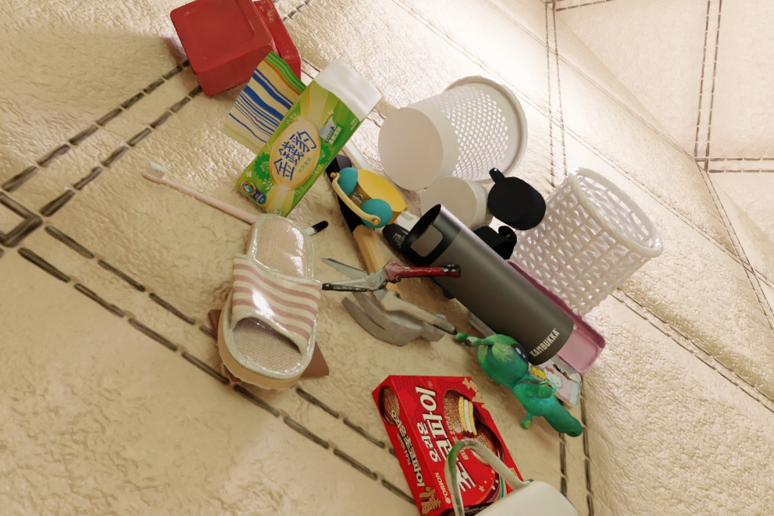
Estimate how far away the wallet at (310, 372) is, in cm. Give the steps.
Edge pixels: (210, 326), (329, 368)
True size across the view ~ 13.2 cm
Size in pixels = sqrt((329 - 210)**2 + (368 - 326)**2) = 126 px
Focal length ~ 720 px
Depth = focal length * true size / size in pixels = 720 * 13.2 / 126 = 75.4 cm
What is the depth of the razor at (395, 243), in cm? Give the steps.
Edge pixels: (396, 224), (443, 295)
True size across the view ~ 12.2 cm
Size in pixels = sqrt((443 - 396)**2 + (295 - 224)**2) = 85 px
Depth = focal length * true size / size in pixels = 720 * 12.2 / 85 = 103.3 cm
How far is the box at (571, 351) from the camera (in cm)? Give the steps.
Edge pixels: (469, 312), (578, 402)
True size across the view ~ 20.7 cm
Size in pixels = sqrt((578 - 469)**2 + (402 - 312)**2) = 141 px
Depth = focal length * true size / size in pixels = 720 * 20.7 / 141 = 105.7 cm
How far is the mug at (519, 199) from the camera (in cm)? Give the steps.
Edge pixels: (490, 190), (544, 217)
True size across the view ~ 9.4 cm
Size in pixels = sqrt((544 - 490)**2 + (217 - 190)**2) = 60 px
Depth = focal length * true size / size in pixels = 720 * 9.4 / 60 = 112.8 cm
